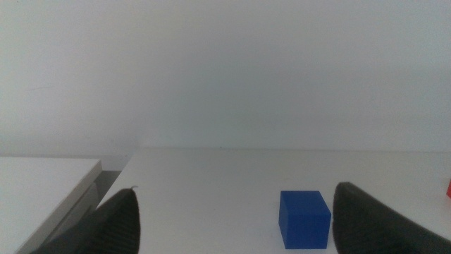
(1) How far is it, along the gripper's heading, from the fingertips to the blue cube seen at (304,219), in m? Round it. Answer in JSON.
Solution: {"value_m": 0.21}
(2) For alignment with the blue cube seen at (304,219), how much vertical motion in the tool frame does the gripper need, in m? Round it. Answer in JSON. Use signs: + is down.
Solution: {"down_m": 0.16}
(3) need to line the fingers up with the blue cube seen at (304,219), which way, left or right? Answer in JSON.
Solution: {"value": "right"}
